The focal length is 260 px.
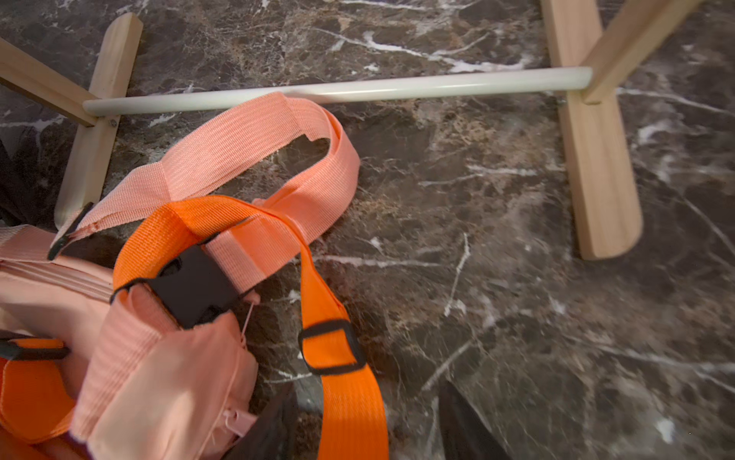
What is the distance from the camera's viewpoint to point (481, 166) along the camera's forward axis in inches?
7.57

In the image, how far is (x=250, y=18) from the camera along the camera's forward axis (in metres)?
0.261

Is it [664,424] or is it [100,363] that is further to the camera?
[664,424]

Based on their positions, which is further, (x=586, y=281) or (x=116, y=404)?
(x=586, y=281)

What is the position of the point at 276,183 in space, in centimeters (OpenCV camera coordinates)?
(-7.4, -3.7, 21.6)

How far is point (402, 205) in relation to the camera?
0.641ft

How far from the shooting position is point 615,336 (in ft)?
0.517

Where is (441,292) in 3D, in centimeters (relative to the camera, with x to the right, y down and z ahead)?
(5.3, 4.0, 17.8)

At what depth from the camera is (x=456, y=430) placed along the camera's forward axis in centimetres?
8.1

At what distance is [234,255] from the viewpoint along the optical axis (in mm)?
170

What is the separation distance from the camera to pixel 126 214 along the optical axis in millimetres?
200

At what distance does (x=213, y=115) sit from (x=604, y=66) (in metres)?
0.302

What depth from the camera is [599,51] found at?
161mm

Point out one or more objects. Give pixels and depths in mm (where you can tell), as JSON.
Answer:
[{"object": "black buckle", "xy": [195, 287], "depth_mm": 157}, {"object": "peach strap", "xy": [247, 143], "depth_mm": 203}, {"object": "orange strap", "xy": [319, 295]}]

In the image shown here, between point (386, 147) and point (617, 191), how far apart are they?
0.155 metres

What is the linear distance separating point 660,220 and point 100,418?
0.309 metres

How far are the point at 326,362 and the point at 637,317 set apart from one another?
0.192 m

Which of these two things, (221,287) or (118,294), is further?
(221,287)
